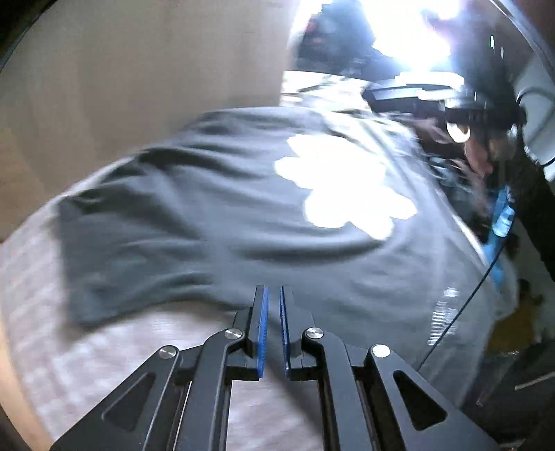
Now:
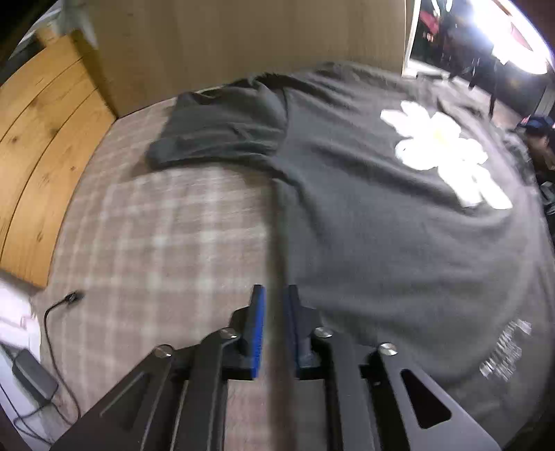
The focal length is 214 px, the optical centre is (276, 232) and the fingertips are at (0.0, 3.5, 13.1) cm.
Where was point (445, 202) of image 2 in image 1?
[365, 248]
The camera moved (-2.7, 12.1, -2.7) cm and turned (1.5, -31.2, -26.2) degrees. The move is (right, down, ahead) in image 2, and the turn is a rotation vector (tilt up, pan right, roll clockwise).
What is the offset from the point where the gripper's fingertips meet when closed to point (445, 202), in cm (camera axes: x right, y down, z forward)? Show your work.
Match in image 1: (365, 248)
Lens distortion: too large to triangulate
Depth ~ 17.3 cm
Right of the camera ~ 18.1 cm
Down from the camera ~ -3.3 cm
Offset = (right, down, depth) - fingertips = (18.1, -3.3, 17.3) - (0.0, 3.5, 13.1) = (18.1, -6.8, 4.2) cm
Between the fingers? no
